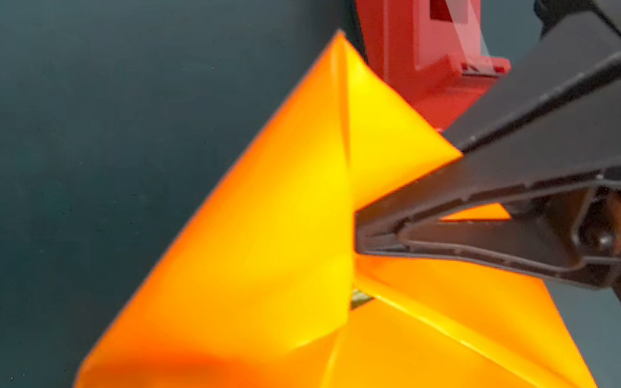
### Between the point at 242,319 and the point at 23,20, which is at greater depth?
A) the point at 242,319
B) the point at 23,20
B)

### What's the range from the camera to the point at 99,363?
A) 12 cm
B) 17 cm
A)

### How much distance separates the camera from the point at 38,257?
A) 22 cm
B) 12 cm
A)

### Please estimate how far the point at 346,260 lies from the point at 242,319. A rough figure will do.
3 cm

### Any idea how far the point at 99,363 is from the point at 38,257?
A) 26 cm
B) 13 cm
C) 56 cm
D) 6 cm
B)

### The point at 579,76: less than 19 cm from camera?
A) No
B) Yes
B)

